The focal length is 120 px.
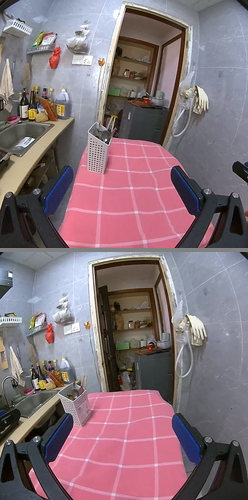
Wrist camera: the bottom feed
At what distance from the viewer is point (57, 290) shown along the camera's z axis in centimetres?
81.4

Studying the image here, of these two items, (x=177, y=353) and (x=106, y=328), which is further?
(x=106, y=328)

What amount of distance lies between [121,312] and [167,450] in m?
2.329

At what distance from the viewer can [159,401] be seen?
56.1 cm

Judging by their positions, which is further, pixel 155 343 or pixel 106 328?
pixel 106 328

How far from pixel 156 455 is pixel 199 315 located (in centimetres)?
90.0

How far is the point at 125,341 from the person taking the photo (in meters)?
2.165

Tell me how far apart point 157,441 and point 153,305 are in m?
2.214

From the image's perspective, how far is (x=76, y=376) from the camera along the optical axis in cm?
107.9

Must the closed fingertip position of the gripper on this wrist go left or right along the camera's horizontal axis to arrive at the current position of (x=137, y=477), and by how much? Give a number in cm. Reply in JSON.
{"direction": "right", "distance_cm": 3.8}

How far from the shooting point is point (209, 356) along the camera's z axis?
63.8 centimetres

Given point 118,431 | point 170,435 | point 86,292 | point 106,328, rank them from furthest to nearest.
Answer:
point 106,328 → point 86,292 → point 118,431 → point 170,435

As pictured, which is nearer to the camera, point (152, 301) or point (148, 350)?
point (148, 350)

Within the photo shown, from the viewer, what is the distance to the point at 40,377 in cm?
88.5

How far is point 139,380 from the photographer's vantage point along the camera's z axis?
155.1cm

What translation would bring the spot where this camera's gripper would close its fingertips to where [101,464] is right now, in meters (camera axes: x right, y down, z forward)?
(-0.061, 0.212, 0.137)

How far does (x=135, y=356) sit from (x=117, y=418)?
1.286 metres

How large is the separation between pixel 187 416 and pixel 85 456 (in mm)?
1098

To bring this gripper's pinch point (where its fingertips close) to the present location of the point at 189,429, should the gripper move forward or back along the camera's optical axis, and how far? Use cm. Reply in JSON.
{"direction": "back", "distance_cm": 5.0}

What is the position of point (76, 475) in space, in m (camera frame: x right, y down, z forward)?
(-0.124, 0.264, 0.208)

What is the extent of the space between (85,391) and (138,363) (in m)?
0.971

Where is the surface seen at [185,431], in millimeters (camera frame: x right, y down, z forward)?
(51, 45, 78)

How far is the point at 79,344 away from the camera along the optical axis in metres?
0.985

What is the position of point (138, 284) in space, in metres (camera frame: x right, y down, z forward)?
(0.300, -1.770, 1.758)

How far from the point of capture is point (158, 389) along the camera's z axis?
1.459 meters

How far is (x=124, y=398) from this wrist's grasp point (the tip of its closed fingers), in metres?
0.514

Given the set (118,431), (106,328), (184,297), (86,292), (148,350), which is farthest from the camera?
(106,328)
